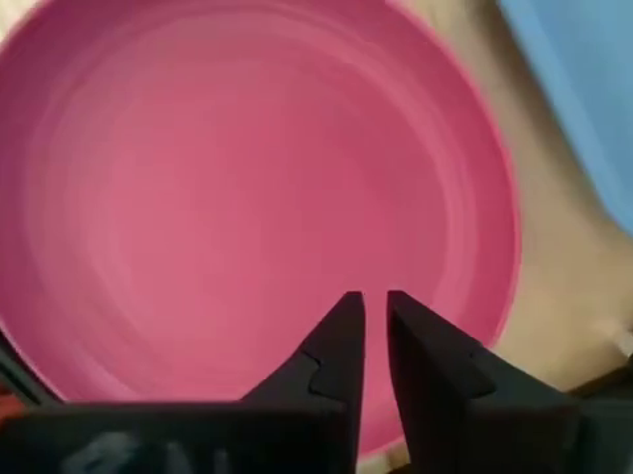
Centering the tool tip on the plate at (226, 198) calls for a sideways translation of 7 centimeters left.
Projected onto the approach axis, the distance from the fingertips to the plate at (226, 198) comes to 13 centimeters.
